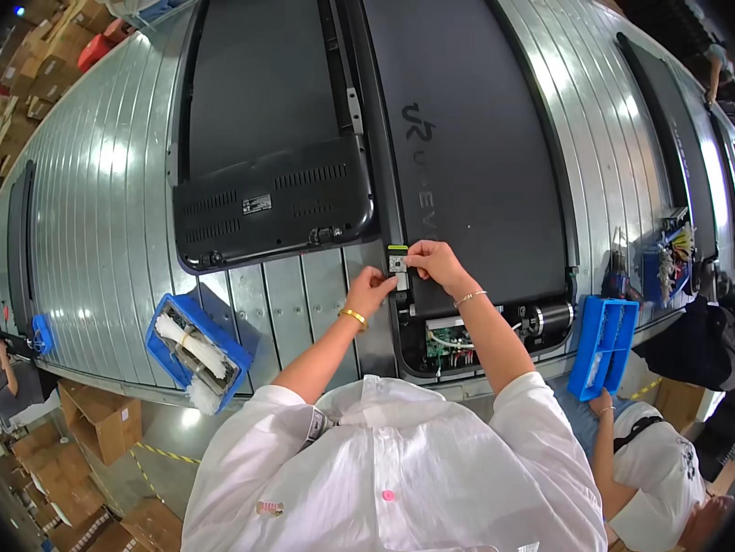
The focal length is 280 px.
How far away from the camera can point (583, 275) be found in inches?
25.34

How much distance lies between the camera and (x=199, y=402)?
0.57 meters

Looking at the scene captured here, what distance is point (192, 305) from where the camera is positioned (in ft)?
2.07

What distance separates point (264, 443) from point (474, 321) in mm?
358

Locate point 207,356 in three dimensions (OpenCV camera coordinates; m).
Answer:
(-0.378, 0.192, 0.575)

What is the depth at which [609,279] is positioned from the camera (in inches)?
24.60

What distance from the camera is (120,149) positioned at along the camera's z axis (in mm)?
649

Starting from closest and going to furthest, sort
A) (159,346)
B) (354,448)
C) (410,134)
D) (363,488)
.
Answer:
(363,488) → (354,448) → (410,134) → (159,346)

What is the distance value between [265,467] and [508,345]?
37.0cm

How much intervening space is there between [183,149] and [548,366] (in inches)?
45.85

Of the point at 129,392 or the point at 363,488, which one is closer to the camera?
the point at 363,488

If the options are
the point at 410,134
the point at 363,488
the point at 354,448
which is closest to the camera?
the point at 363,488

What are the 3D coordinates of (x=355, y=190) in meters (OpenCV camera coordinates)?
(-0.023, -0.171, 0.547)

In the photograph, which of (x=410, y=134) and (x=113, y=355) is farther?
(x=113, y=355)

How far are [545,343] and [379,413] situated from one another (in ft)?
1.69

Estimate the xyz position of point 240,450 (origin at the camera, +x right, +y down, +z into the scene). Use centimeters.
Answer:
(-13.2, 18.2, 23.3)

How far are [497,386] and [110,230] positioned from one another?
1185 millimetres

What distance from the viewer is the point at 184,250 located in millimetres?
560

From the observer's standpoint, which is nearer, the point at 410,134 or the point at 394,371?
the point at 410,134

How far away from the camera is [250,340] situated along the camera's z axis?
26.73 inches

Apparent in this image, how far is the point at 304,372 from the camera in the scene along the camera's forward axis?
0.42 meters

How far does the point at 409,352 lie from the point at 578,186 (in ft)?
2.21

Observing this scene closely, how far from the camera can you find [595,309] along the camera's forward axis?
59.9 cm
